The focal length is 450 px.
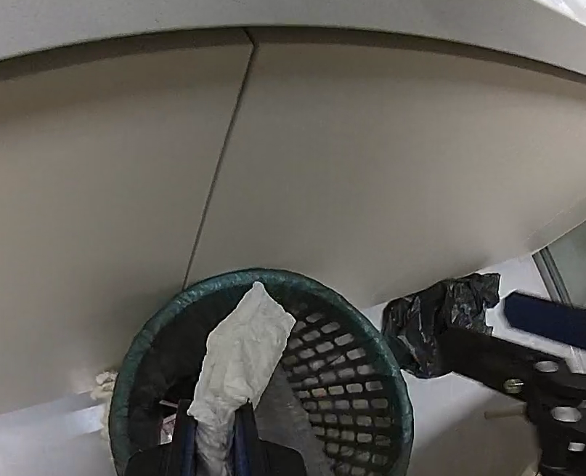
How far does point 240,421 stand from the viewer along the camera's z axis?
0.10m

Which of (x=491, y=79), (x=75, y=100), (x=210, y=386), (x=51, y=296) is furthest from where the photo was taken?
(x=51, y=296)

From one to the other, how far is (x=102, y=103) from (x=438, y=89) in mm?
191

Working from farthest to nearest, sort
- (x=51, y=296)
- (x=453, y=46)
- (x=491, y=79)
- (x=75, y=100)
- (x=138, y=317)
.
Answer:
1. (x=138, y=317)
2. (x=51, y=296)
3. (x=491, y=79)
4. (x=453, y=46)
5. (x=75, y=100)

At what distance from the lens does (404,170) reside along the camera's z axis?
34.7 cm

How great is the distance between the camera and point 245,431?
0.317 ft

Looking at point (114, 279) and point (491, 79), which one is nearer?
point (491, 79)

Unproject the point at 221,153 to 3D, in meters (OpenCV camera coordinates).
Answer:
(-0.037, -0.046, 0.238)

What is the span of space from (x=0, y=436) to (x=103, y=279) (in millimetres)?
613

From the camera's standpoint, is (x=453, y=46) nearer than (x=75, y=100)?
No

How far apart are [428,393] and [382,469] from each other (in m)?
0.68

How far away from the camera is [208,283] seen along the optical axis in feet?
1.29

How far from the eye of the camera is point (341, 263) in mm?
532

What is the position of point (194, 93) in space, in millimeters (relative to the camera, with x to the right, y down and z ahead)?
(-40, -64, 186)

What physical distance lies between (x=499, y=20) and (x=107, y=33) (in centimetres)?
17.1

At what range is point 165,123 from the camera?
0.19 metres

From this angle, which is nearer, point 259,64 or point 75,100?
point 75,100

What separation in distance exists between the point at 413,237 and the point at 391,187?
0.19m

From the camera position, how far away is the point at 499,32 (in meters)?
0.19

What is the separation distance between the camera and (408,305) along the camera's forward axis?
1.01 metres

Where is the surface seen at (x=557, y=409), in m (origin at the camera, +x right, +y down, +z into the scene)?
(0.080, 0.045, 0.107)

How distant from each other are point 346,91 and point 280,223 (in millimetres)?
148

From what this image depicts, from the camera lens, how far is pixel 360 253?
1.714ft
